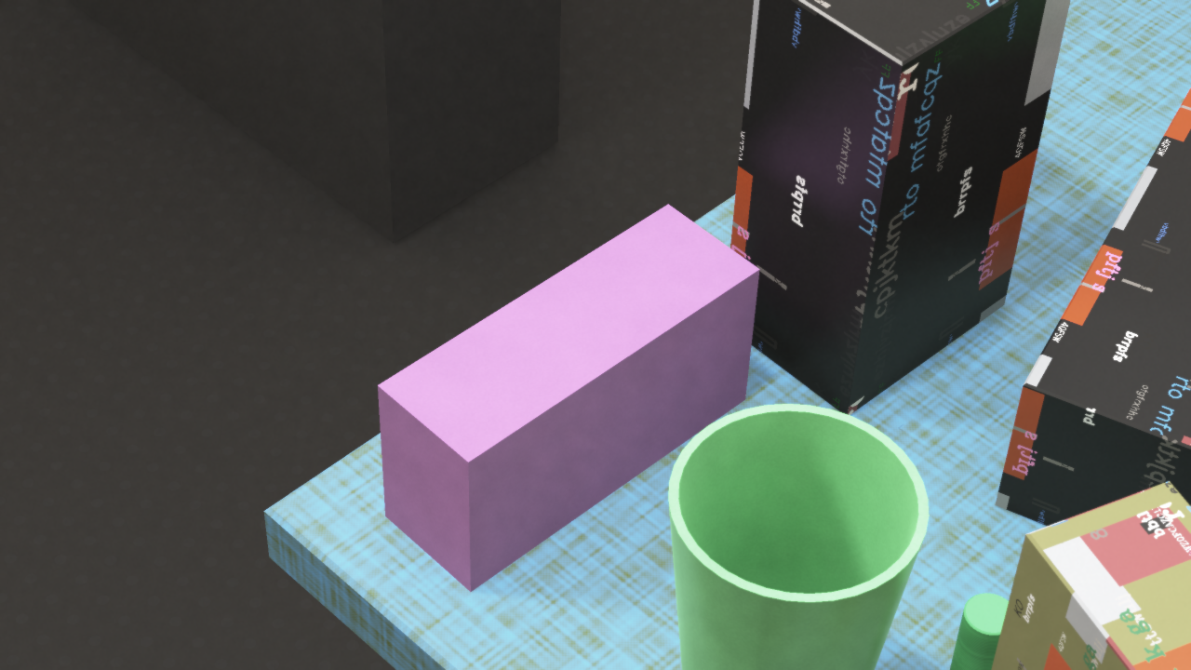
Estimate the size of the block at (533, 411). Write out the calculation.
Actual span ≈ 15.7 cm
Edge pixels: (385, 515), (748, 261)
Span in pixels = √((748 − 385)² + (515 − 261)²) = 443 px
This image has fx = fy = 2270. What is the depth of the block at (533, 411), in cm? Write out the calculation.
Distance = focal length × actual span ÷ span in pixels = 2270 × 15.7 ÷ 443 = 80.4 cm
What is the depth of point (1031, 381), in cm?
77.5
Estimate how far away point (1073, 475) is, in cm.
79.0
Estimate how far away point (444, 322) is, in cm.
197.9
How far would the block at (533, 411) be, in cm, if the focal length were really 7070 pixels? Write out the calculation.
Distance = focal length × actual span ÷ span in pixels = 7070 × 15.7 ÷ 443 = 250.6 cm
